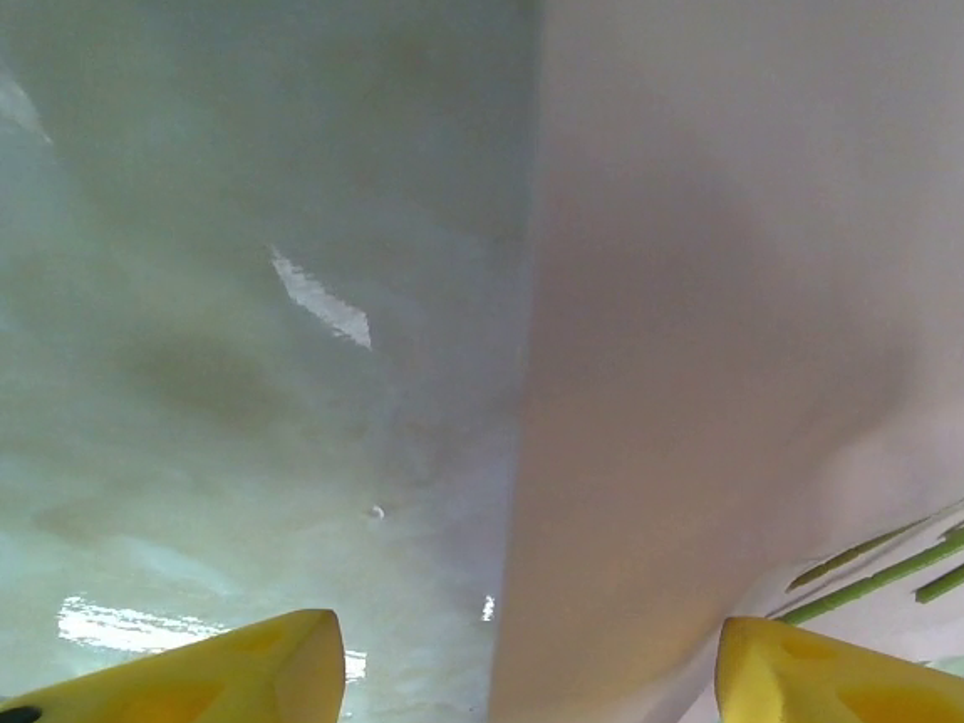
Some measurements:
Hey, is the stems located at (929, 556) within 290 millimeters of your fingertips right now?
yes

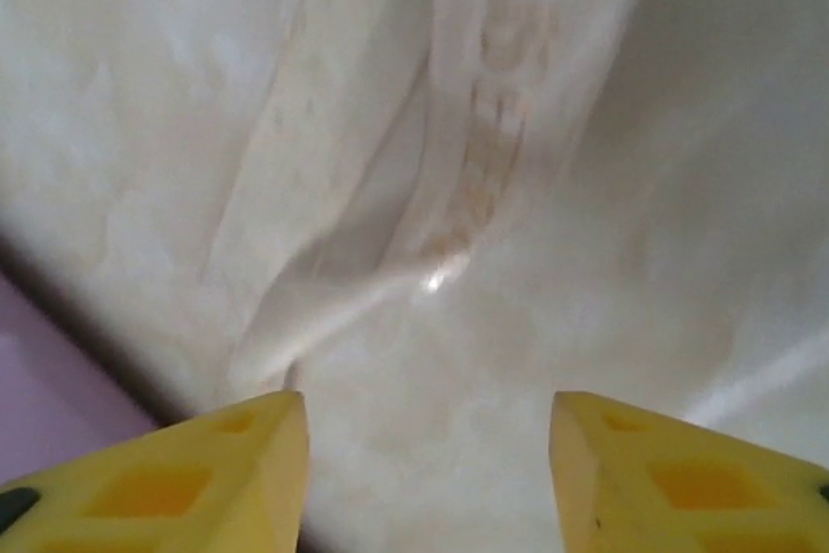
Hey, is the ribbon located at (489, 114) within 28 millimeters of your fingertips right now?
no

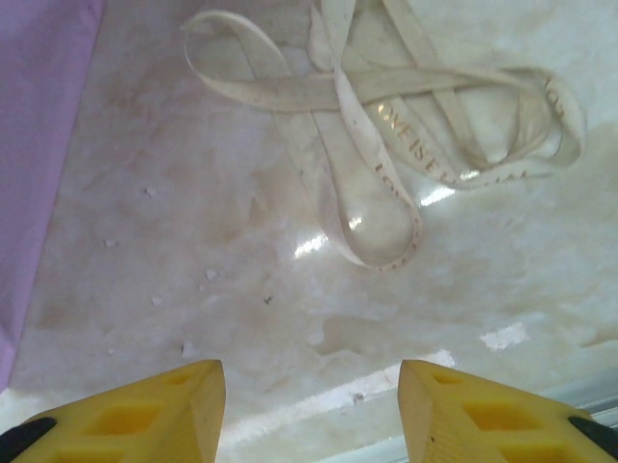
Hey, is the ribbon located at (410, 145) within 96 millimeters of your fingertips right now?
no

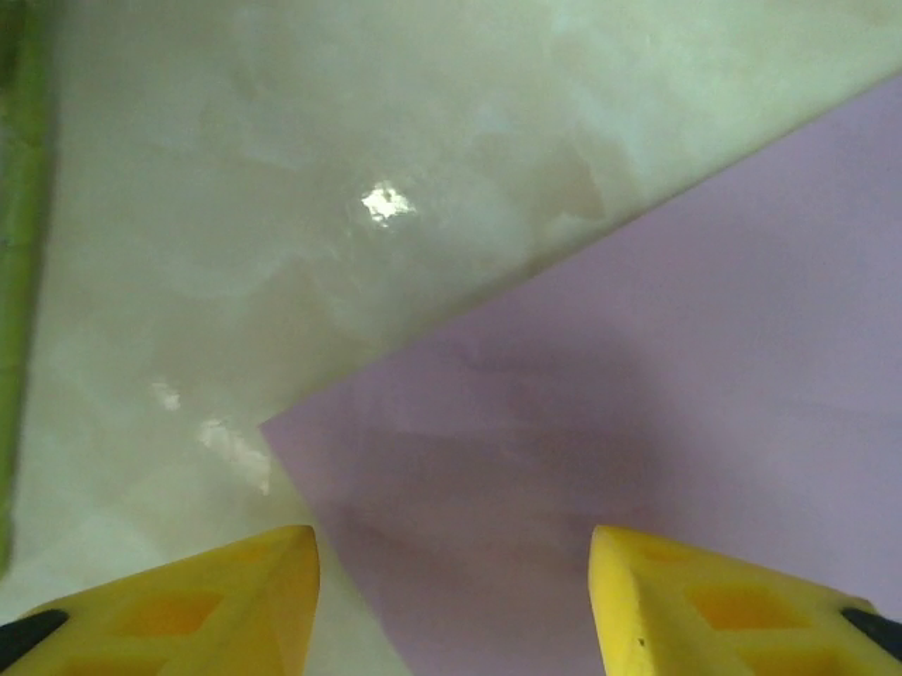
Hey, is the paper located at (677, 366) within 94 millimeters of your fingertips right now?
yes

